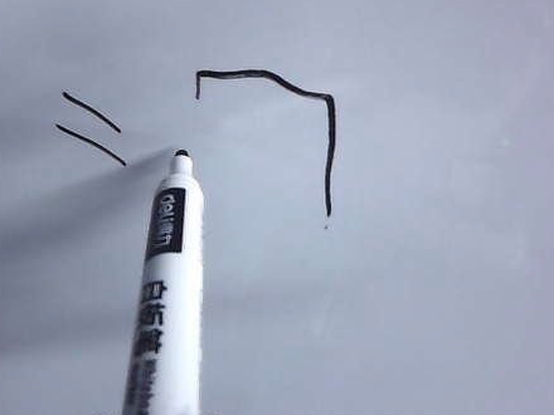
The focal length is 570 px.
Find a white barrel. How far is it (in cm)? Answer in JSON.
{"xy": [161, 369], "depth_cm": 11.1}
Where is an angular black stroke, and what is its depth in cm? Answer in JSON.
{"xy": [251, 73], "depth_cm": 17.7}
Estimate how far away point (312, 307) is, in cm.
21.2
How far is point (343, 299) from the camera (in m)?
0.20
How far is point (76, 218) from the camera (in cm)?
23.6
